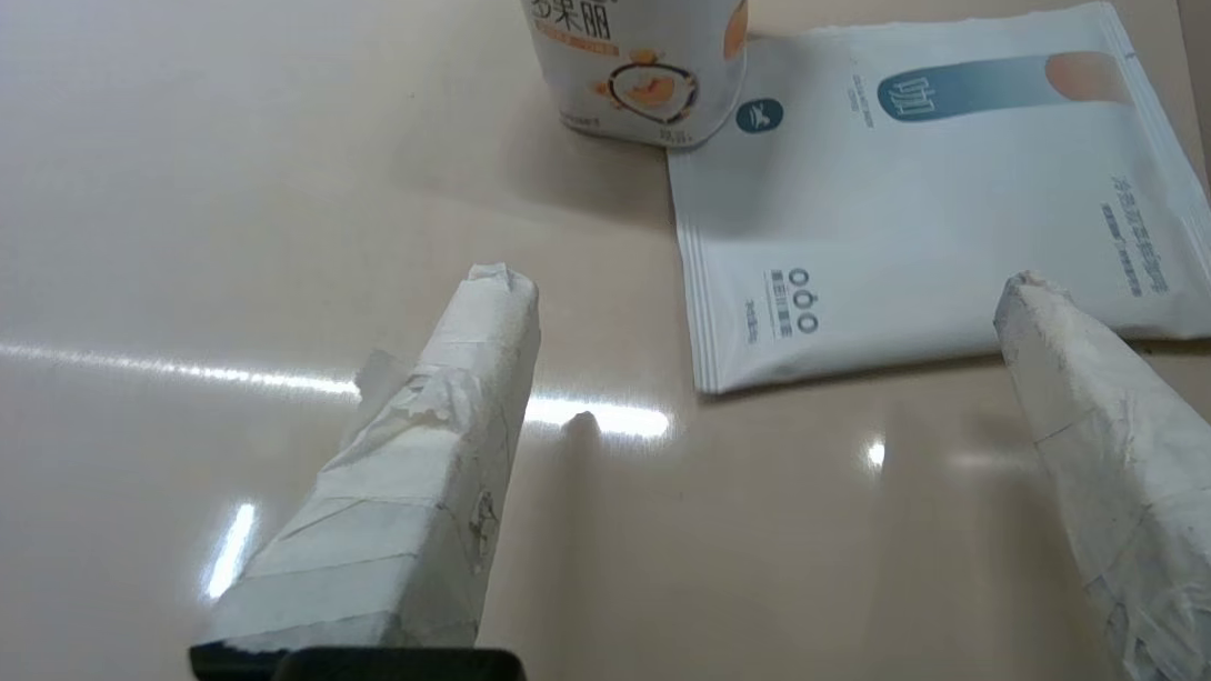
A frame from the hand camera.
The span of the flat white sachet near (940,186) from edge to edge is 12 cm.
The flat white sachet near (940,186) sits 17 cm from the camera.
